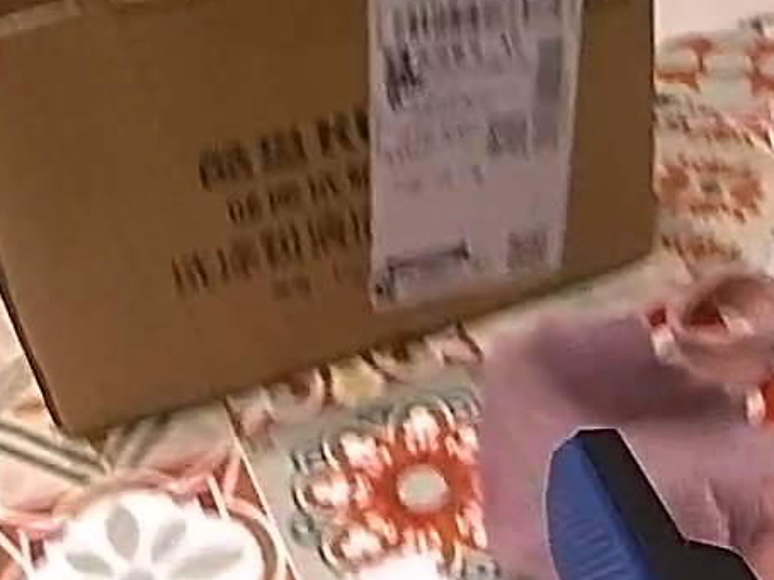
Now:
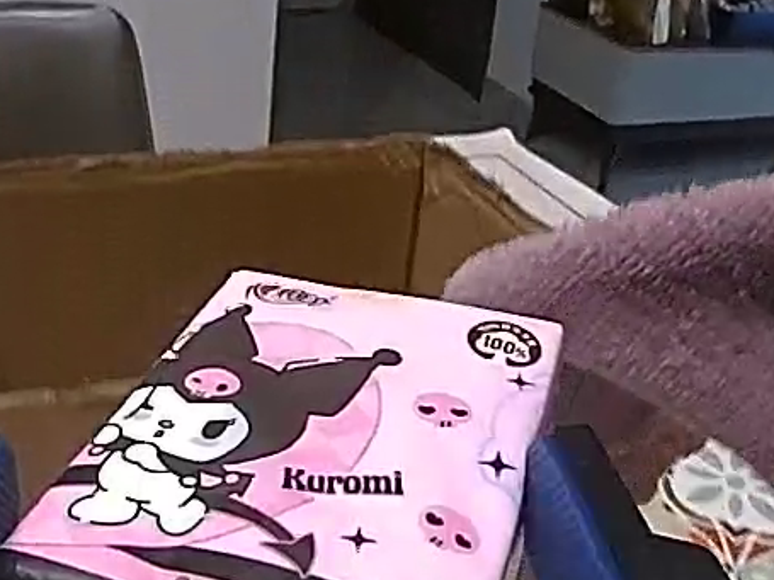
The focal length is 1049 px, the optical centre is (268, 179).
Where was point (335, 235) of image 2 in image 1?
out of view
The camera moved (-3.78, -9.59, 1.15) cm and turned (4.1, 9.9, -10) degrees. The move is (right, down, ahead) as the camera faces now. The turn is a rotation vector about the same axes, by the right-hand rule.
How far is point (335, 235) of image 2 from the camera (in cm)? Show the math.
In image 1: out of view, so can't triangulate
Depth by eye ≈ 44.0 cm
